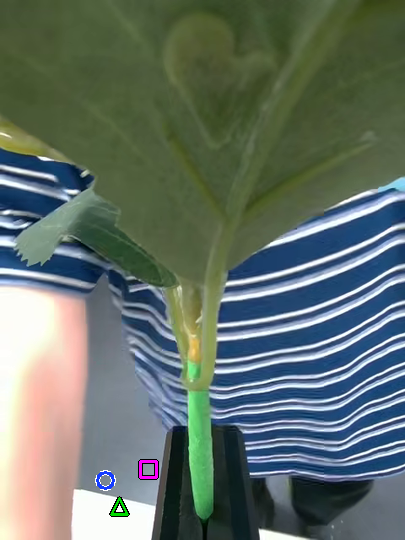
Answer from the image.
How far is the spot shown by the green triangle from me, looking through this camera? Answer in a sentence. The estimated depth of the spot shown by the green triangle from the camera is 48.2 cm.
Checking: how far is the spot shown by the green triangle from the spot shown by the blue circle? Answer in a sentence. The real-world distance between the spot shown by the green triangle and the spot shown by the blue circle is approximately 4.8 cm.
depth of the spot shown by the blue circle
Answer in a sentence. In camera coordinates, the spot shown by the blue circle has a depth of 51.4 cm.
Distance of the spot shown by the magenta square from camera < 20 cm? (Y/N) N.
